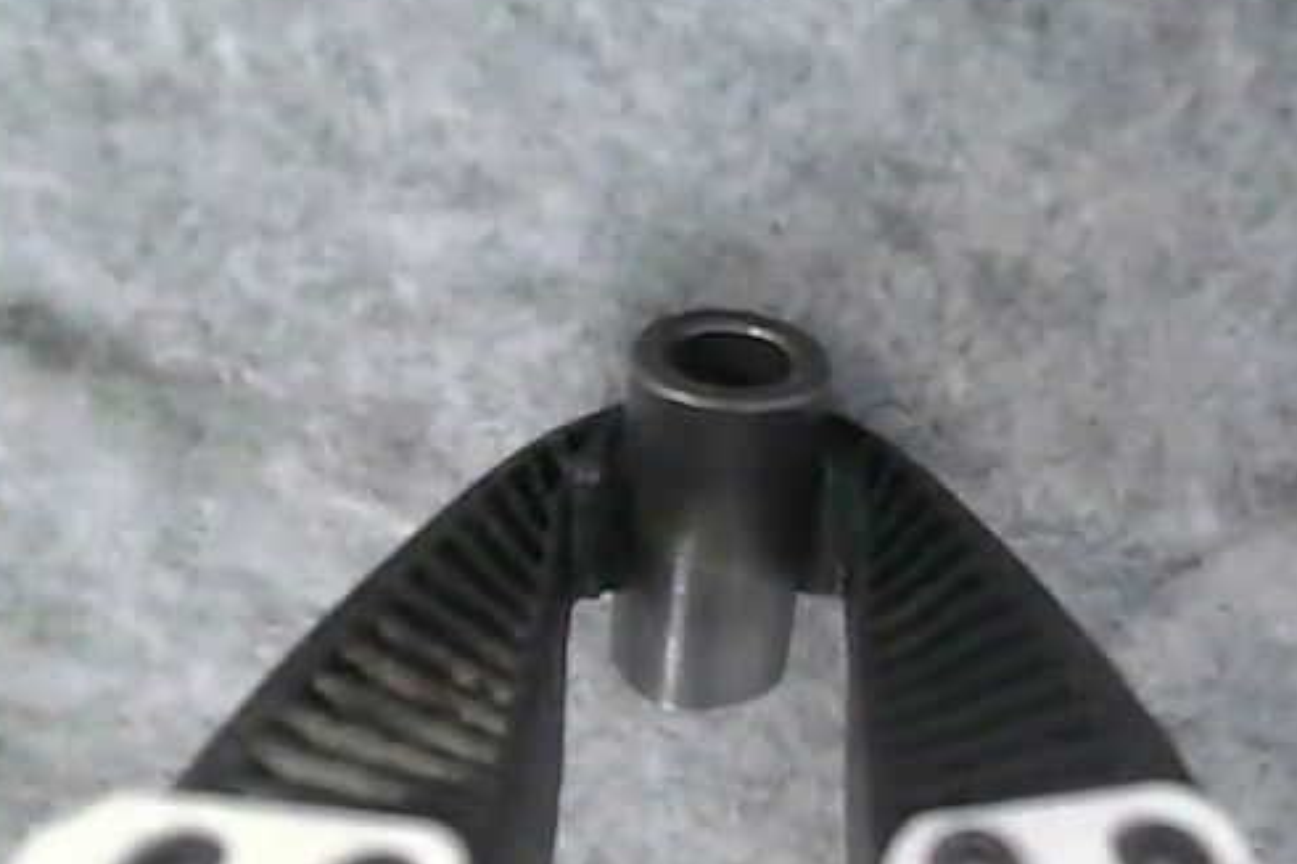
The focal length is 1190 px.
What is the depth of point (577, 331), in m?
0.114
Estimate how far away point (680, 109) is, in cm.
10.6
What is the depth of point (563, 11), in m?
0.102
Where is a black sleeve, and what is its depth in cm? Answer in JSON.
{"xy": [719, 535], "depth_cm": 10.6}
